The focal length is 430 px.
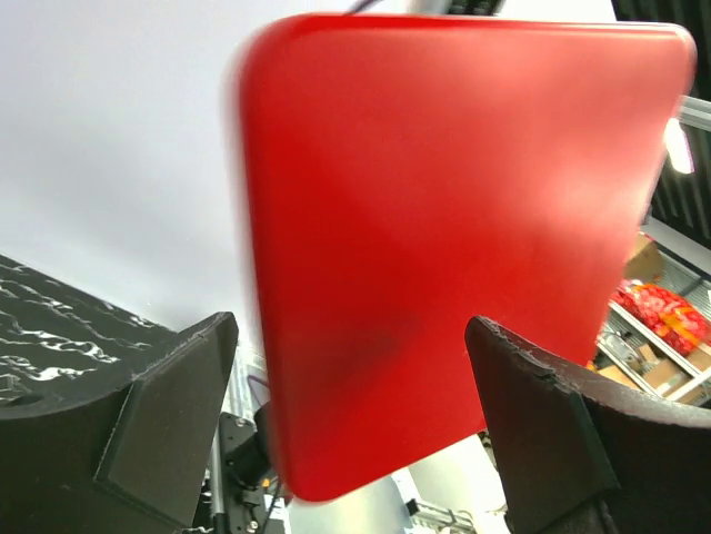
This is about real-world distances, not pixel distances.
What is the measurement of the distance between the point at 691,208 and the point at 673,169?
395 millimetres

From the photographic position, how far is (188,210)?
2.337 feet

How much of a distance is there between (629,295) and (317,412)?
4303 millimetres

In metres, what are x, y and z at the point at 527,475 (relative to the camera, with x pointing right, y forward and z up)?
(0.040, 0.100, -0.048)

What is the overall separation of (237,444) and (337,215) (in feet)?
2.075

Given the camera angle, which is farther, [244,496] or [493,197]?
[244,496]

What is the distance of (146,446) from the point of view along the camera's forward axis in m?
0.088

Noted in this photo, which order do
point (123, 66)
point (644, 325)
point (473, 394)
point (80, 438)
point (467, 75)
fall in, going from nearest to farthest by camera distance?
point (80, 438) → point (467, 75) → point (473, 394) → point (123, 66) → point (644, 325)

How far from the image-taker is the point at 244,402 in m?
0.772

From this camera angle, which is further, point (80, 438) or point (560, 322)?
point (560, 322)

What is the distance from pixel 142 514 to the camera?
0.088m

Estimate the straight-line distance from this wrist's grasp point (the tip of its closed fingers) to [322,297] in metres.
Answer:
0.019

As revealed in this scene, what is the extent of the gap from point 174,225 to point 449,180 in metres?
0.669

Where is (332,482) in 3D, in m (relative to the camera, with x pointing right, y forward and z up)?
(-0.010, 0.179, -0.088)

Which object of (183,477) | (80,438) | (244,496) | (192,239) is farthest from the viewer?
(192,239)

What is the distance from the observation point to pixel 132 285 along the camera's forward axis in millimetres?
750

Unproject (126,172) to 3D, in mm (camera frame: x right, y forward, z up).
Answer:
(-348, 647, 147)

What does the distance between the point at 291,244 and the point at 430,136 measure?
5.4 centimetres

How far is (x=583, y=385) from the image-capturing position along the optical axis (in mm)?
88

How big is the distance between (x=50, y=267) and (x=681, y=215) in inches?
176.05

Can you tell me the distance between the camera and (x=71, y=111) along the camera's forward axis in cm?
58.0

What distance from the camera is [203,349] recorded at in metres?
0.120

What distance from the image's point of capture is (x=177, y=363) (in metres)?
0.102

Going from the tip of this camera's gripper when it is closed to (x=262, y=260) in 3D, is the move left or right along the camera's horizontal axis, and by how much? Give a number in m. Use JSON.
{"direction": "left", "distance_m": 0.025}

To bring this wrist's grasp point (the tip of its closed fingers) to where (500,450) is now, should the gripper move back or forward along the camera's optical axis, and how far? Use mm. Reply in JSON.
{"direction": "back", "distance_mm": 30}

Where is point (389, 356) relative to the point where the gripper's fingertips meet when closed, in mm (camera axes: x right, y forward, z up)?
(14, 14, -13)

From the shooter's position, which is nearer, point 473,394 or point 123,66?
point 473,394
